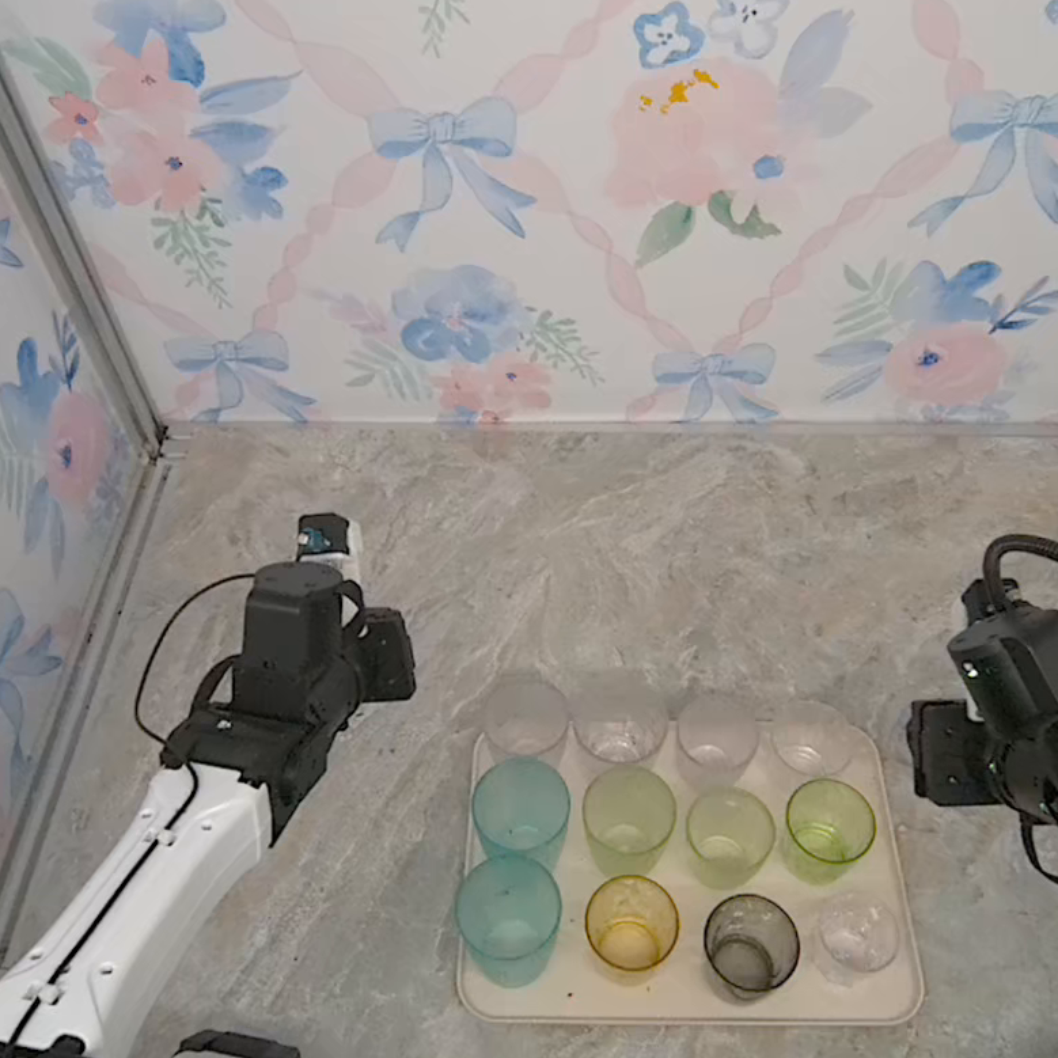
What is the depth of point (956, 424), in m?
1.290
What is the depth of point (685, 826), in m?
0.842
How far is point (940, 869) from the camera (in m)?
0.901
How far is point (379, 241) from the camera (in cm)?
109.5
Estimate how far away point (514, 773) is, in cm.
83.6
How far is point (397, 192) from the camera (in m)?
1.038
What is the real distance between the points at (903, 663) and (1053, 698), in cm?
50.7
